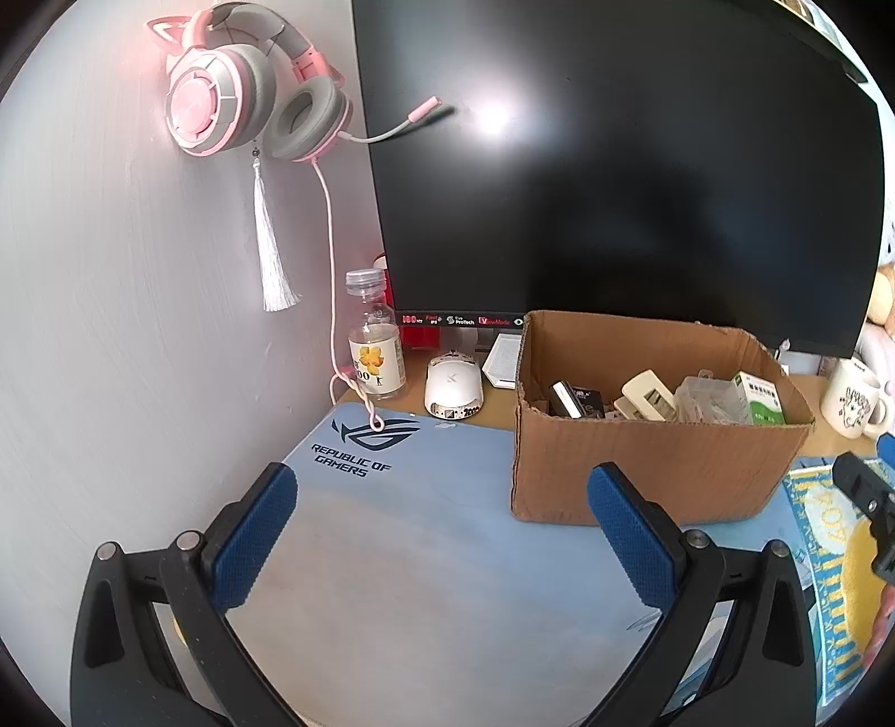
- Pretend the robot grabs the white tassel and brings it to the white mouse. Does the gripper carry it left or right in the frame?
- right
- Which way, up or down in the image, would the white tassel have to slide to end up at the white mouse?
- down
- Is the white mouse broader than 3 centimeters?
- yep
